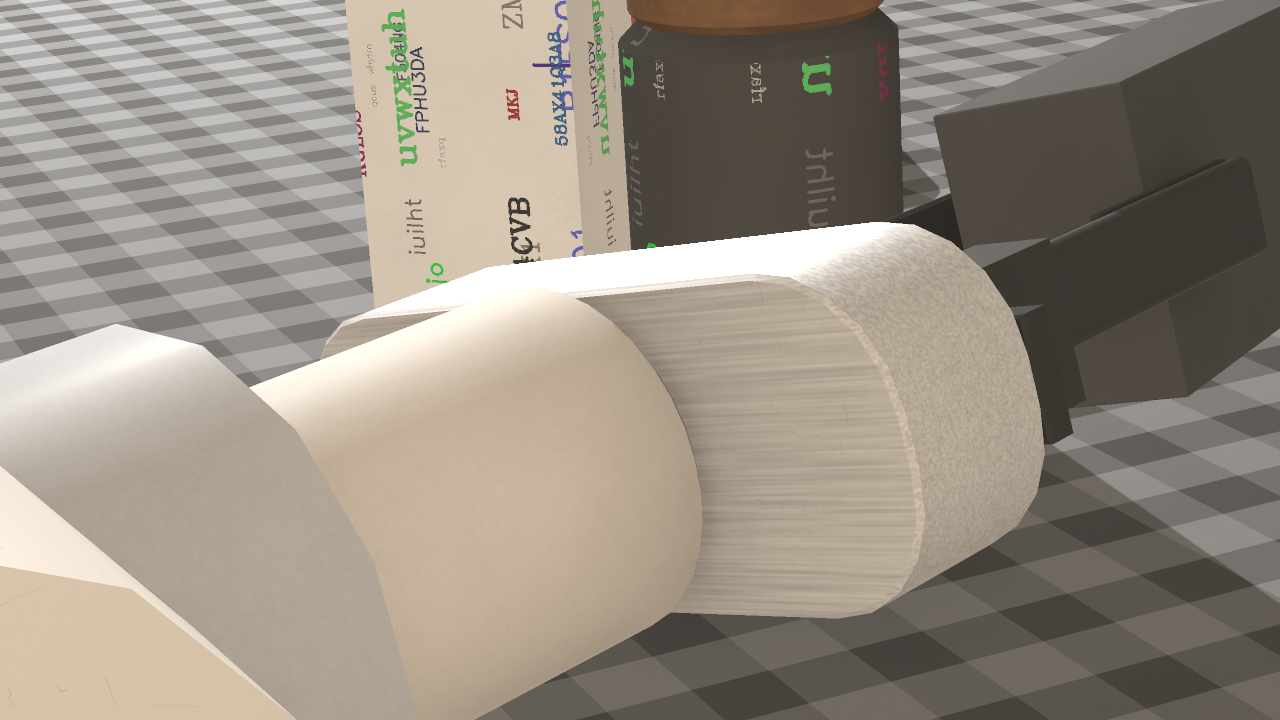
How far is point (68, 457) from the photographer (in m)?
0.296

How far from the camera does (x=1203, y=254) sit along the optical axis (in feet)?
1.441

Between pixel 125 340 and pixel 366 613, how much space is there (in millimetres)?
50

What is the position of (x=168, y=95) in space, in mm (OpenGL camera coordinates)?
(-209, 117, -1118)

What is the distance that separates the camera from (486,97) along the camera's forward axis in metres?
0.606

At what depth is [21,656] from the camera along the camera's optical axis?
0.789 ft

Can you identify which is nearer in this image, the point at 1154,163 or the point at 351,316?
the point at 1154,163

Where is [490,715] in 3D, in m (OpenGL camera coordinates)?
(-0.030, -0.072, -0.512)

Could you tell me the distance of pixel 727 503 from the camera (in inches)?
14.37

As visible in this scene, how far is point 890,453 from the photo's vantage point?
1.114 feet

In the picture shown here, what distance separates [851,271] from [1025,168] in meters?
0.114

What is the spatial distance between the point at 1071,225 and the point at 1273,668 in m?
0.118

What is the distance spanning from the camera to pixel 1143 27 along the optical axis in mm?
526

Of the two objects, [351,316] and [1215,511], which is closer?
[1215,511]

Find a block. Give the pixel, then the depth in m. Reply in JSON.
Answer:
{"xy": [1123, 150], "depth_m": 0.440}

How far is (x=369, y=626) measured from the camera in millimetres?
305

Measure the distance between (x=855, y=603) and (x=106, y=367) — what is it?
0.359ft

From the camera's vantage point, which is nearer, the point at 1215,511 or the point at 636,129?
the point at 636,129
